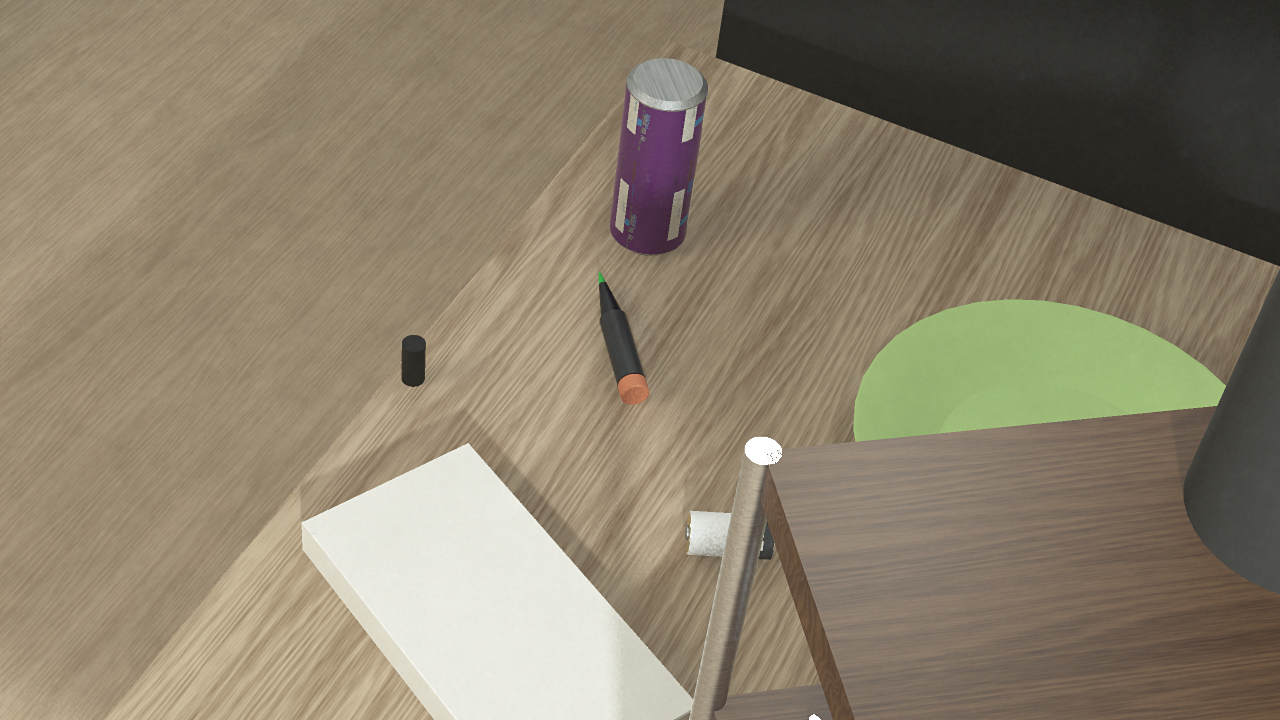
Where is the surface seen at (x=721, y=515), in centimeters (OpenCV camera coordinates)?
(4.8, 9.1, 114.8)

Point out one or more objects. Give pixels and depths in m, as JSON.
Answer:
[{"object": "cap", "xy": [413, 360], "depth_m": 1.212}]

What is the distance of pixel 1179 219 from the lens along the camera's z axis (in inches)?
62.53

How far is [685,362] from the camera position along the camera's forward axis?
126.8cm

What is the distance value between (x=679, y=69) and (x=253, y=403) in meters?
0.910

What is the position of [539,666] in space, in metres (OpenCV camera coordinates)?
(-0.055, 0.166, 1.059)

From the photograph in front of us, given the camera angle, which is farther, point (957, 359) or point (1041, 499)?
point (957, 359)

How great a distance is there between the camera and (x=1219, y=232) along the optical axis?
1.579 meters

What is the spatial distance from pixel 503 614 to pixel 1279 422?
23.04 inches

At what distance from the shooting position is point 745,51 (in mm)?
1676

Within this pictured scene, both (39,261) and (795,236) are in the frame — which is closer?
(795,236)

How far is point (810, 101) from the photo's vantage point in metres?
1.474

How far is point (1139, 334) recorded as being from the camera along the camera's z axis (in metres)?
1.294

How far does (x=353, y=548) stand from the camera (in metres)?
1.103

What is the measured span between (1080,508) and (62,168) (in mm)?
1840

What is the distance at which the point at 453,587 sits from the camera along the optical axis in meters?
1.090

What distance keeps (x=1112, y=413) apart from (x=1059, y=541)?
67.6 centimetres

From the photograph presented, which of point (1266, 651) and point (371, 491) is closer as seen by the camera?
point (1266, 651)
